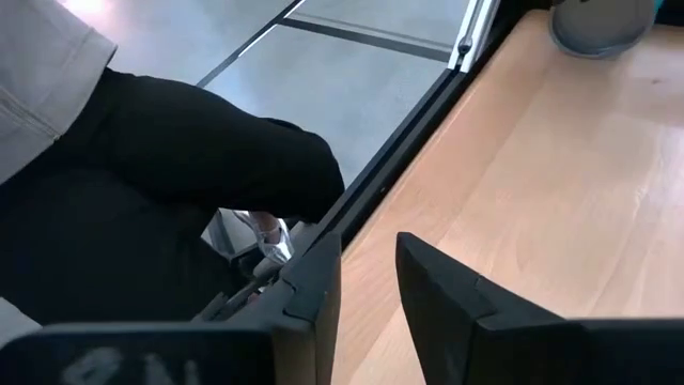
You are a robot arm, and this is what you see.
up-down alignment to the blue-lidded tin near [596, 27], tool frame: up: 8 cm
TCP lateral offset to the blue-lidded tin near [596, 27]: right: 19 cm
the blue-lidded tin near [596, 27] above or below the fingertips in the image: above
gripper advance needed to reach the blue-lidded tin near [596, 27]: 20 cm
